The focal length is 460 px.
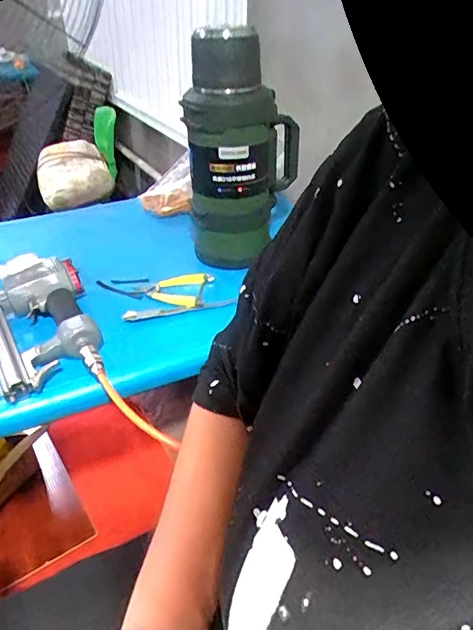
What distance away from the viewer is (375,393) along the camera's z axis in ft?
0.69

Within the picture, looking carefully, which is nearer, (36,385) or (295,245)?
(295,245)

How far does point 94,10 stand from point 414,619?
45.53 inches

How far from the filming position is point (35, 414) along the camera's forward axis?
1.883ft

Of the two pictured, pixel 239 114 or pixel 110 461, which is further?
pixel 110 461

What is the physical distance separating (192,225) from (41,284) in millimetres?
394

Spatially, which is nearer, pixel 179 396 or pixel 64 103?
pixel 179 396

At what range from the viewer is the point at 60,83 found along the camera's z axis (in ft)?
6.70

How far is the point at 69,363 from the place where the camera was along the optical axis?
2.069 feet

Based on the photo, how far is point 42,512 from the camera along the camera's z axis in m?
0.99

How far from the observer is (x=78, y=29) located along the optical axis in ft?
3.19

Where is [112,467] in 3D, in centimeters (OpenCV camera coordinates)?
(-29.0, 35.6, 108.0)

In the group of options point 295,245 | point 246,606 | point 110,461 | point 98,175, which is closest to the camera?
point 246,606

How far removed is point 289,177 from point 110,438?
2.392 ft

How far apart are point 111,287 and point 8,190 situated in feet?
7.17

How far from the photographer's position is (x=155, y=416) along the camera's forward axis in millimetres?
1039

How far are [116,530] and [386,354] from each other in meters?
0.94

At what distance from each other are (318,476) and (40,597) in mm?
336

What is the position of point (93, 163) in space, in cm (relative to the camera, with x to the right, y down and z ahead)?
(-59.0, -62.9, 191.5)

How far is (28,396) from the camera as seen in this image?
57.9 cm

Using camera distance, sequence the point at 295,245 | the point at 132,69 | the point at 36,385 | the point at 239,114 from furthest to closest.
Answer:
the point at 132,69
the point at 239,114
the point at 36,385
the point at 295,245

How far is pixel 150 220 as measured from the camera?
1.03 metres

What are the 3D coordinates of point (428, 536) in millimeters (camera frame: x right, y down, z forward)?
(78, 90, 188)
